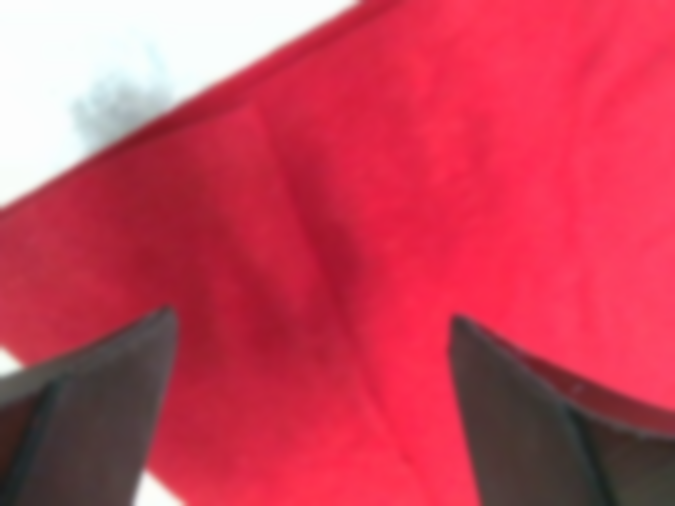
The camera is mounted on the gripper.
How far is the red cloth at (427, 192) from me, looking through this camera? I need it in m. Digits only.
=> 0.217
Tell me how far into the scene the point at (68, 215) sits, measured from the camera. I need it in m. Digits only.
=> 0.165
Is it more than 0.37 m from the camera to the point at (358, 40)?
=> No
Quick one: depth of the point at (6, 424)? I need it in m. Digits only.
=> 0.071
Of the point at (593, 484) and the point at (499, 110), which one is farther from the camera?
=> point at (499, 110)
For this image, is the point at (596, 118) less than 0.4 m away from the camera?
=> Yes
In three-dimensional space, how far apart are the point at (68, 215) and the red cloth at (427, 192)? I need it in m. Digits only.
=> 0.147
